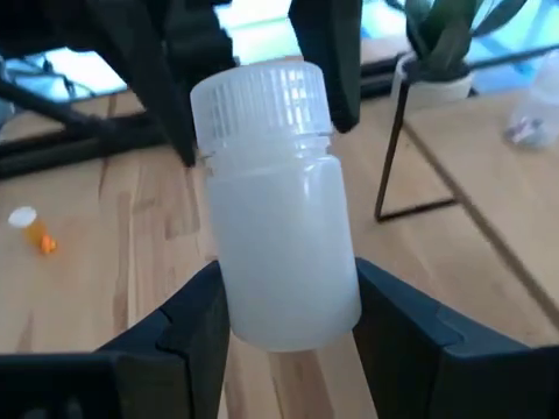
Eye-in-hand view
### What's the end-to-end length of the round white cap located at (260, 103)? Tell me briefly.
Around 0.032 m long.

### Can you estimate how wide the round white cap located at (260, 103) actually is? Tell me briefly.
Somewhere near 0.017 m.

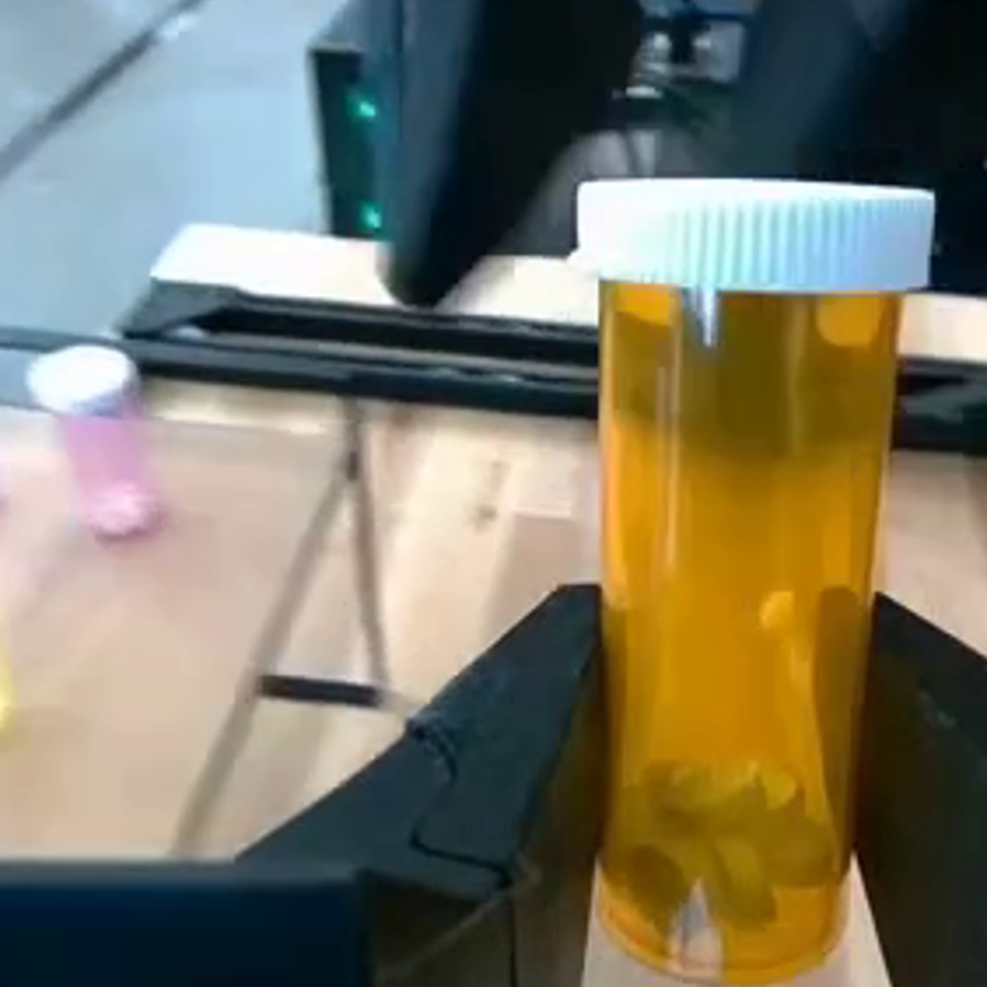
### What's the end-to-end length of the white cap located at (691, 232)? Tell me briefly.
Around 0.026 m long.

